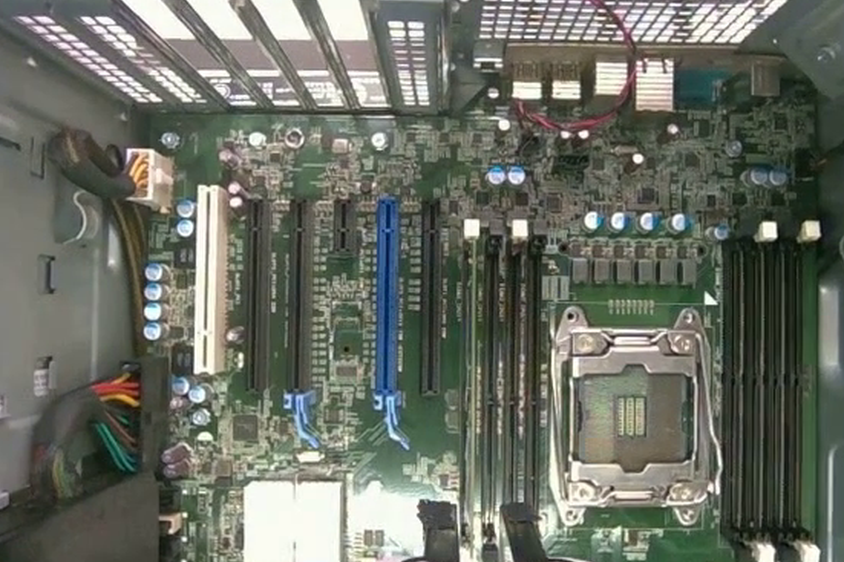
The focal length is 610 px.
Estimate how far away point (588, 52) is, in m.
0.26
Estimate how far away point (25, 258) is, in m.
0.22
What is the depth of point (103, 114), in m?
0.26
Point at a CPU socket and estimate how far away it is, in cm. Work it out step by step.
Position in the image: (631, 435)
Edge pixels: (635, 330), (635, 506)
Span in pixels = 506 − 330 = 176 px
Actual span ≈ 8.3 cm
Depth = focal length × actual span ÷ span in pixels = 610 × 8.3 ÷ 176 = 28.8 cm
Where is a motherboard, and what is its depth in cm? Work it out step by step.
Position in the image: (478, 313)
Edge pixels: (172, 362), (814, 356)
Span in pixels = √((814 − 172)² + (362 − 356)²) = 642 px
Actual span ≈ 30.6 cm
Depth = focal length × actual span ÷ span in pixels = 610 × 30.6 ÷ 642 = 29.1 cm
